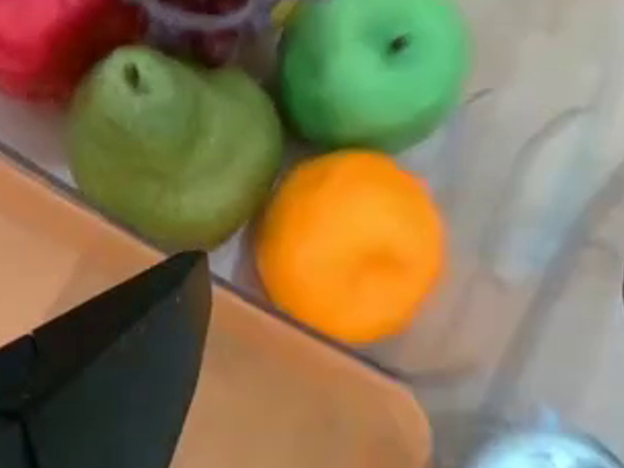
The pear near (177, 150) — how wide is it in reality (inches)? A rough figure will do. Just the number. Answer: 3
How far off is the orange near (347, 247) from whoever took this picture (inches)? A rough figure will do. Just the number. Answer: 9
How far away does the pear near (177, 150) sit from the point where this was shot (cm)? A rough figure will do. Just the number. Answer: 21
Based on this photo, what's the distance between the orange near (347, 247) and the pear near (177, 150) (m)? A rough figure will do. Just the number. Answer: 0.06
